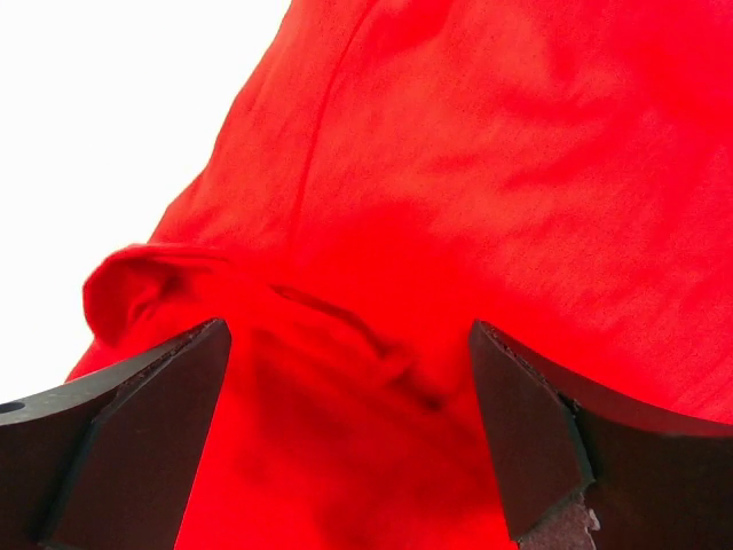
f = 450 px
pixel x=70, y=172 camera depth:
20.9 cm.
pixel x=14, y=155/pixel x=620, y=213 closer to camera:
Pixel x=620, y=213.
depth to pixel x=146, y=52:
20.4 cm.
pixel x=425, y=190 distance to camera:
16.7 cm.
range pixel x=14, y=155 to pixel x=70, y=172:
3.1 cm.
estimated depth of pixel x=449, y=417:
15.9 cm.
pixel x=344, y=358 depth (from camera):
16.4 cm.
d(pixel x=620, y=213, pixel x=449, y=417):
9.8 cm.
